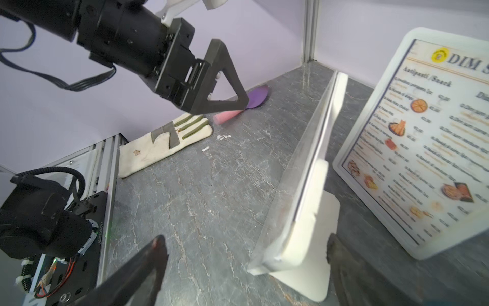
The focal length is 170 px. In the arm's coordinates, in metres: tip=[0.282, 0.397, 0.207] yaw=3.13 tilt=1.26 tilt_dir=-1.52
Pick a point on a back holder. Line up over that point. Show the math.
Back holder: at (413, 148)
Spot straight below the gripper: (273, 298)
Offset right in the image: about 0.193 m
Offset up in the image: about 0.120 m
Image right, in the arm's axes = (cos(yaw), sin(yaw)) = (cos(3.13), sin(3.13)) = (-1.000, 0.012)
Image up, in the arm's axes = (-sin(yaw), cos(yaw)) = (-0.012, -1.000)
Move = offset right * image right + offset up * image up = 0.193 * (-1.000, 0.012) + 0.120 * (-0.012, -1.000) = (-0.194, -0.118) m
Target = tip + move = (0.282, 0.397) + (-0.194, -0.118) = (0.088, 0.279) m
Length of the move = sqrt((-0.194)^2 + (-0.118)^2) = 0.227 m
Lined up already (within 0.02 m)? 0.227 >= 0.02, so no
